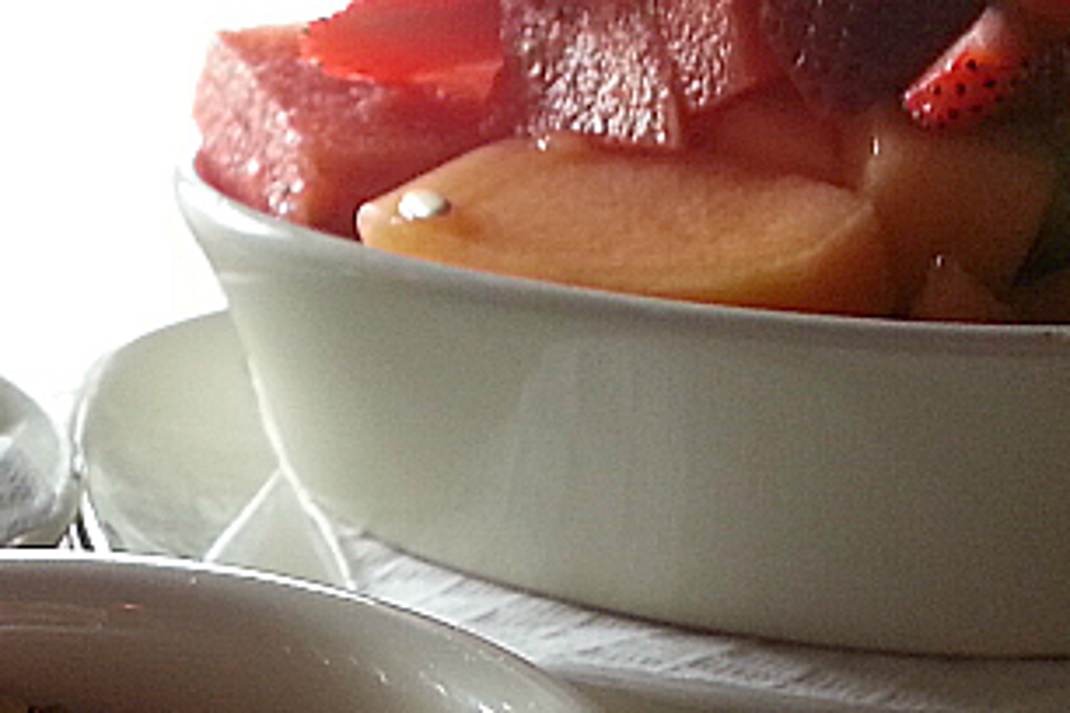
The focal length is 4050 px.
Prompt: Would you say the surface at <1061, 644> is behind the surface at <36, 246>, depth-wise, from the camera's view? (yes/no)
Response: no

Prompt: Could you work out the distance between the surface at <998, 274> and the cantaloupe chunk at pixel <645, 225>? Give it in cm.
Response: ~3.4 cm

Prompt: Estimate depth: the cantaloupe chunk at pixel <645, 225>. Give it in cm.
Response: ~39.0 cm

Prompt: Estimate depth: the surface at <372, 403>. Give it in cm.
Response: ~39.4 cm

